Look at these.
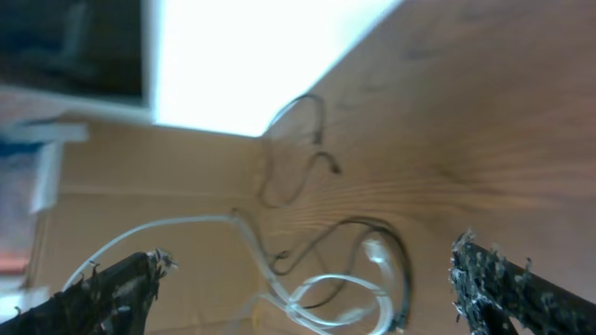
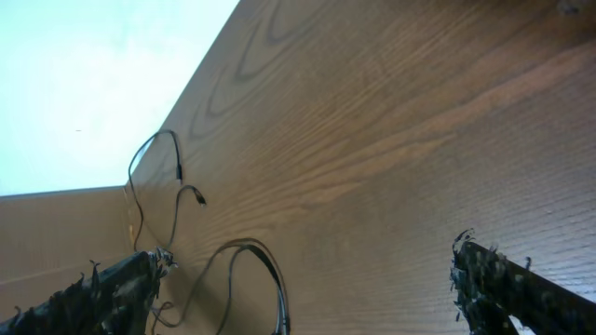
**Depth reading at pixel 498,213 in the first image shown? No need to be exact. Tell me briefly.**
Somewhere near 32 centimeters.

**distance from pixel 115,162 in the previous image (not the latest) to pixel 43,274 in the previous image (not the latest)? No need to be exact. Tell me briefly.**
I get 33 centimeters.

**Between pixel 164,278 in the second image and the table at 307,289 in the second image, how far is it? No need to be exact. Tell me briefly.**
Close to 53 centimeters.

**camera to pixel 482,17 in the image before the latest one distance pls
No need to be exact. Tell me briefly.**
About 36 centimeters from the camera.

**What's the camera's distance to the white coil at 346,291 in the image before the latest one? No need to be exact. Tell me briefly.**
About 55 centimeters.

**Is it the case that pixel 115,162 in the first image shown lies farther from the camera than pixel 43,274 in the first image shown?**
Yes.

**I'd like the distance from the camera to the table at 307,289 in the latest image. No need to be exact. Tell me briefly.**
The camera is 40 centimeters from the table at 307,289 in the latest image.

